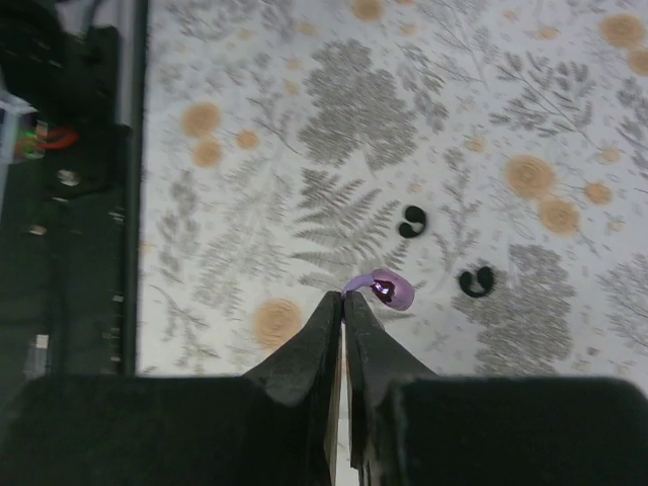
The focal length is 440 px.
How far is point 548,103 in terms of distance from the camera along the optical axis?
1.235 ft

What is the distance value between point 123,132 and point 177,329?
207 millimetres

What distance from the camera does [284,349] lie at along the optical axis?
9.5 cm

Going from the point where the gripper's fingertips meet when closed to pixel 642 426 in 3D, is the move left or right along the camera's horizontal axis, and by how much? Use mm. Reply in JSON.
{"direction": "right", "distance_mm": 16}

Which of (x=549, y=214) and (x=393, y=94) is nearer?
(x=549, y=214)

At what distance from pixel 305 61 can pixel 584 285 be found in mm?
322

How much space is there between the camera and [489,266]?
0.333m

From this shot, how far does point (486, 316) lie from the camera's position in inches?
12.66

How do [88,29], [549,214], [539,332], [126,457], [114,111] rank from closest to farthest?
1. [126,457]
2. [539,332]
3. [549,214]
4. [114,111]
5. [88,29]

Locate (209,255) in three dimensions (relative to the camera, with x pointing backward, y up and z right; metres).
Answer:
(-0.374, -0.011, -0.096)

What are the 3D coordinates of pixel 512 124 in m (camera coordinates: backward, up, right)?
(-0.375, 0.104, 0.165)

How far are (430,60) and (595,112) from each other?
154 millimetres

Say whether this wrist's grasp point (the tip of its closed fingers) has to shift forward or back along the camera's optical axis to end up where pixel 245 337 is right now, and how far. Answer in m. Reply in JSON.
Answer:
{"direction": "forward", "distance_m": 0.195}

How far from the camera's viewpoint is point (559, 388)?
3.2cm

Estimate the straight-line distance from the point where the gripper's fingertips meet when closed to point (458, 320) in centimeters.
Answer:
20.2

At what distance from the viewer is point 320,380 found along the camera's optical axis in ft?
0.254

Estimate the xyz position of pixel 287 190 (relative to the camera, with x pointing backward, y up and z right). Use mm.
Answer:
(-385, 45, -32)

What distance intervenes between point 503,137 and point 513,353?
18.4 cm

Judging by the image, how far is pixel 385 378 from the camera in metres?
0.077

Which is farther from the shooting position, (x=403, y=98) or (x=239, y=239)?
(x=403, y=98)

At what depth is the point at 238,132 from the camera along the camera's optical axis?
0.415 metres

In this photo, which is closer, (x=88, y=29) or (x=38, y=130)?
(x=38, y=130)

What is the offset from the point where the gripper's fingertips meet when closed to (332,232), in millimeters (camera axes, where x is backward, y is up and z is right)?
(-215, 29, 1)

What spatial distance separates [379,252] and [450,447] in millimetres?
325

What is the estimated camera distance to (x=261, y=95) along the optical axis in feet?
1.399

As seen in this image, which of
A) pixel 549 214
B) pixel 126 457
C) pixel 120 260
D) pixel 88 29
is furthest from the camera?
pixel 88 29

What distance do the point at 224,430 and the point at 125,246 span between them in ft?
1.290
